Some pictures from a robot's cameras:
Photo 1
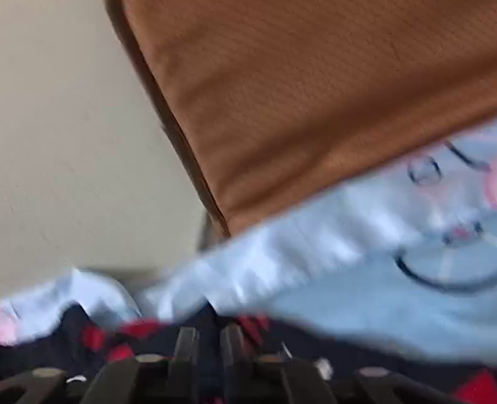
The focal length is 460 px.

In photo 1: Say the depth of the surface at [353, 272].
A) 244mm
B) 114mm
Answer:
A
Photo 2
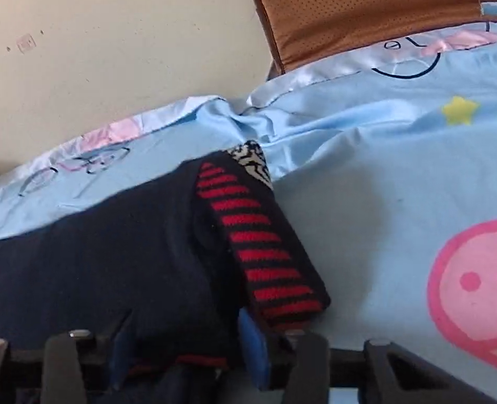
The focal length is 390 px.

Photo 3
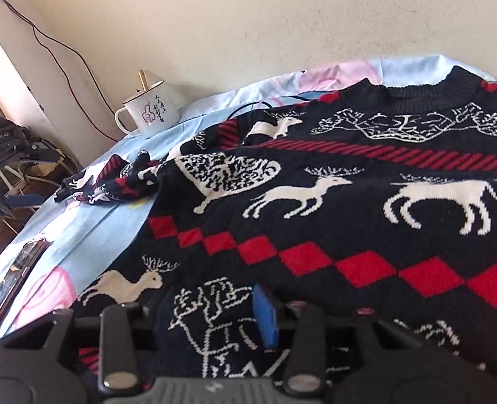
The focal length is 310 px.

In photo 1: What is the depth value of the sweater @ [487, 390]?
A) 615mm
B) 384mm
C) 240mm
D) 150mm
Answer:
D
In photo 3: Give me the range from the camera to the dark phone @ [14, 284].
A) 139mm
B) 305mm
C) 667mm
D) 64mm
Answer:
B
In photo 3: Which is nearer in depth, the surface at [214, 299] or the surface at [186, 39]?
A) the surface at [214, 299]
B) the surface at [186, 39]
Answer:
A
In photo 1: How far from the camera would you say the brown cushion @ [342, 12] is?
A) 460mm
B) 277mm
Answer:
B
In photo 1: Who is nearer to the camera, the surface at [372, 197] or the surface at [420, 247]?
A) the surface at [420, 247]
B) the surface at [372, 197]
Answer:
A
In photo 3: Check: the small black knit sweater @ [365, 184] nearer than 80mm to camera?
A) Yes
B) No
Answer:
B
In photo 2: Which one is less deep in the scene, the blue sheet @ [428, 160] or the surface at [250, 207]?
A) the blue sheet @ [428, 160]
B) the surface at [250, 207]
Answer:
B
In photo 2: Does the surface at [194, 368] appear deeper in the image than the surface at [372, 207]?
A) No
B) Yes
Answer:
A
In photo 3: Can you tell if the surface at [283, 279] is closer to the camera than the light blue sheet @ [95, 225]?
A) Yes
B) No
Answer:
A
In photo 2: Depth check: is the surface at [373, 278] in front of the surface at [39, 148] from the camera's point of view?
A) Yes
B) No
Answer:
A
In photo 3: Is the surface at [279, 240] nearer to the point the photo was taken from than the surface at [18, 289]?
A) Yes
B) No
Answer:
A
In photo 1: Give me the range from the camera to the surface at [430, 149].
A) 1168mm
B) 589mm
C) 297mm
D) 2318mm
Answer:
C
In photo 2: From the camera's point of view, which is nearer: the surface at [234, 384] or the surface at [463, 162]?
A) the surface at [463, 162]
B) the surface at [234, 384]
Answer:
B
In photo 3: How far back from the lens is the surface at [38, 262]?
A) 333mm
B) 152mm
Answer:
A
